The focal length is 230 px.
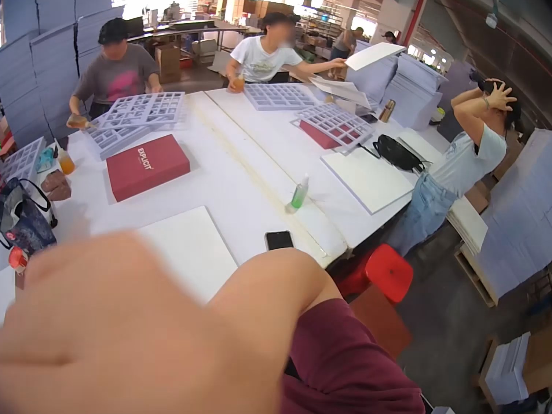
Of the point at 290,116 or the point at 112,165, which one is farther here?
the point at 290,116

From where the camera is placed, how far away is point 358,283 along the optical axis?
1.042 m

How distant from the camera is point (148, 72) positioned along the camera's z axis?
3.852 ft

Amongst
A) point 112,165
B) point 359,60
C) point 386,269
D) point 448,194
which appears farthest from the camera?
point 359,60

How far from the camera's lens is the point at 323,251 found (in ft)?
2.211

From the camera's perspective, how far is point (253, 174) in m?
0.862

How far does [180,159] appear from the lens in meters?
0.782

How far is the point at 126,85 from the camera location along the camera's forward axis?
108.8cm

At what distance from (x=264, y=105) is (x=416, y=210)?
1.003 meters

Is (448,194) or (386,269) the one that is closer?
(448,194)

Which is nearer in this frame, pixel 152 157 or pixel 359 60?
pixel 152 157

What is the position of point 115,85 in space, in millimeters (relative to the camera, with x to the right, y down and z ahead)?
(-1013, -791, 1020)

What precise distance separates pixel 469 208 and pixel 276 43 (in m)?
2.013

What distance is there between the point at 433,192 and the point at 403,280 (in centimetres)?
46.7

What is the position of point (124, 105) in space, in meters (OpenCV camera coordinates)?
(-0.874, -0.600, 0.997)

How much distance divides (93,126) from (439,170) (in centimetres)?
171.6

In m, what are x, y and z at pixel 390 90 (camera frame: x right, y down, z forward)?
(1.014, -1.028, 1.617)

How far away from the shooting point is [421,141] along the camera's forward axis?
1.460 m

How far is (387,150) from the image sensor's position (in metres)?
1.147

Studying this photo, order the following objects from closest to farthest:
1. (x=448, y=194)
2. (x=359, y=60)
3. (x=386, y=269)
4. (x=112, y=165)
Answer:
(x=112, y=165)
(x=448, y=194)
(x=386, y=269)
(x=359, y=60)

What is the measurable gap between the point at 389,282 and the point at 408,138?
41.42 inches

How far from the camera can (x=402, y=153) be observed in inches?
46.01

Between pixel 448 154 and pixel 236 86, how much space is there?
4.160ft
